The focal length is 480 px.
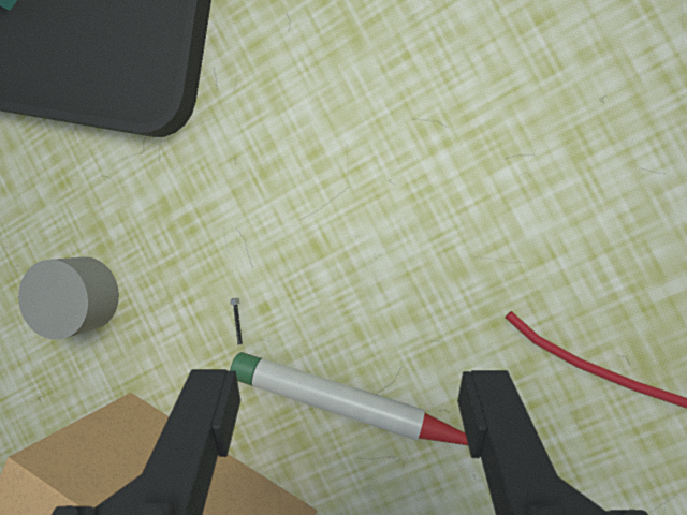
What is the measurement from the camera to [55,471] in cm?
20.3

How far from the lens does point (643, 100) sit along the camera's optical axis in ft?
0.71

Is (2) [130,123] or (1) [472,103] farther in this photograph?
(2) [130,123]

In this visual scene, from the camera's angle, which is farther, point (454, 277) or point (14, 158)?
point (14, 158)

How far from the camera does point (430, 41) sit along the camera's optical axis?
0.23 metres

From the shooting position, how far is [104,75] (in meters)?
0.27

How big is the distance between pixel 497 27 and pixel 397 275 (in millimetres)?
127

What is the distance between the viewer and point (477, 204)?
0.765 feet

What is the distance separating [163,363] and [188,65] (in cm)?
16.2

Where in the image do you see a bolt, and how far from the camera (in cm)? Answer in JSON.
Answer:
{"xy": [236, 320], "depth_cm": 25.9}

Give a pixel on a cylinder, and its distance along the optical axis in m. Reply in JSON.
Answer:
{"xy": [68, 296], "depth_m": 0.254}

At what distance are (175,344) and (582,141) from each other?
234 millimetres

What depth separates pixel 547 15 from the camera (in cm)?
22.2

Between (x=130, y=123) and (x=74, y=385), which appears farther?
(x=74, y=385)

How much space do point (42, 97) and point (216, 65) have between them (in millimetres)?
106

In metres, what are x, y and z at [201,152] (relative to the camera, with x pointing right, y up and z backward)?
(-0.077, 0.057, -0.260)

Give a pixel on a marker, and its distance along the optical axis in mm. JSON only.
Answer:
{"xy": [344, 400], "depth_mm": 237}

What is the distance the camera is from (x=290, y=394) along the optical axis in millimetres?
243

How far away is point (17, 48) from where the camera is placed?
0.28m

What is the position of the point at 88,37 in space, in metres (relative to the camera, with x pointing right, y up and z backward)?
(-0.141, 0.122, -0.266)
